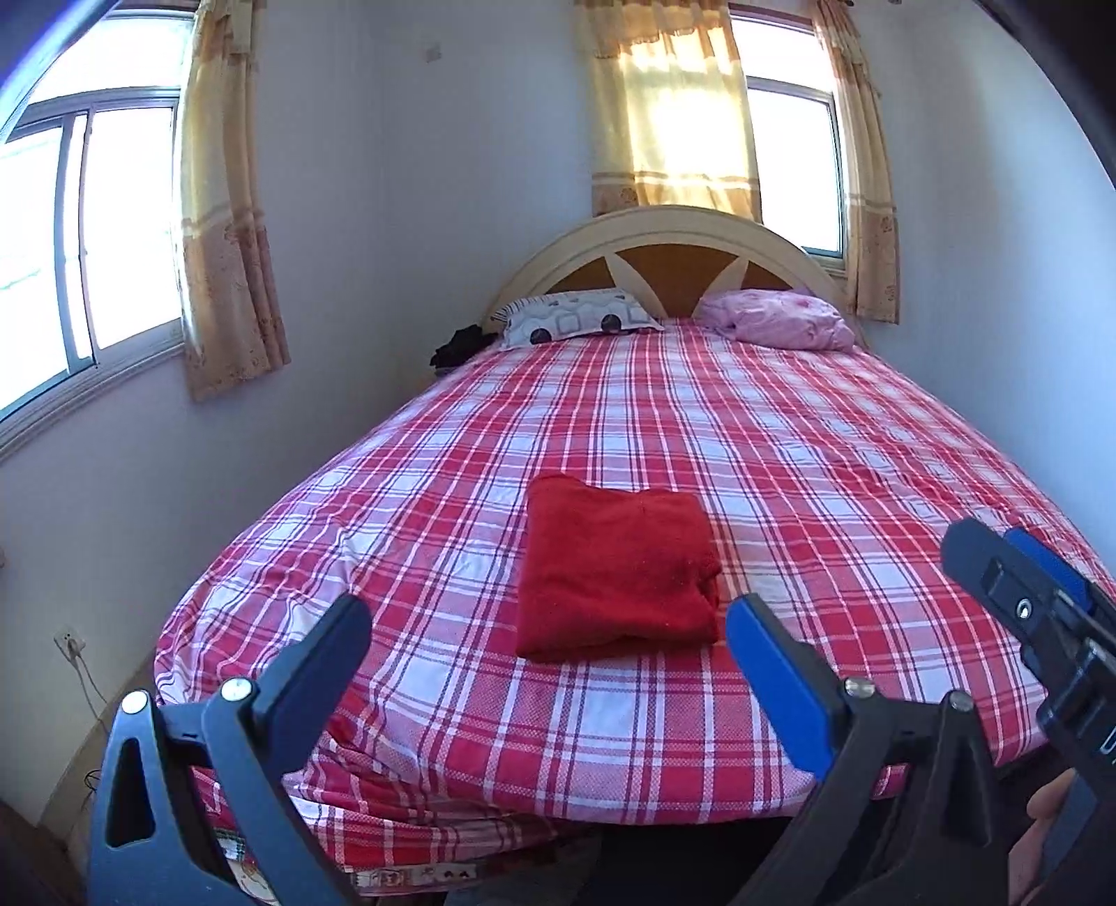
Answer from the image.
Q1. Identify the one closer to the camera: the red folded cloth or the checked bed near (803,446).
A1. red folded cloth

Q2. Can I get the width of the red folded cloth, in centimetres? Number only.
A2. 19.4

